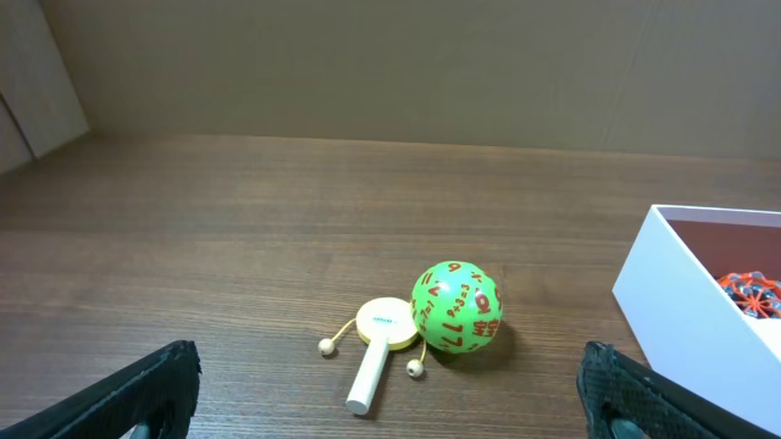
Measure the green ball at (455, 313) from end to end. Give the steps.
True size ≈ 6.2 cm
Edges: (455, 261), (455, 353)
Size in the image = 353 - 261 = 92 px
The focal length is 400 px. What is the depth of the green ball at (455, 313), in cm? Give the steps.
Depth = focal length * true size / size in the image = 400 * 6.2 / 92 = 27.0 cm
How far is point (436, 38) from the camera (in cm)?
53.6
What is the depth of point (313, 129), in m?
0.627
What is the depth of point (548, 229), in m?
0.433
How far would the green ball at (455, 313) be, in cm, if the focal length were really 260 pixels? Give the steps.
Depth = focal length * true size / size in the image = 260 * 6.2 / 92 = 17.5 cm
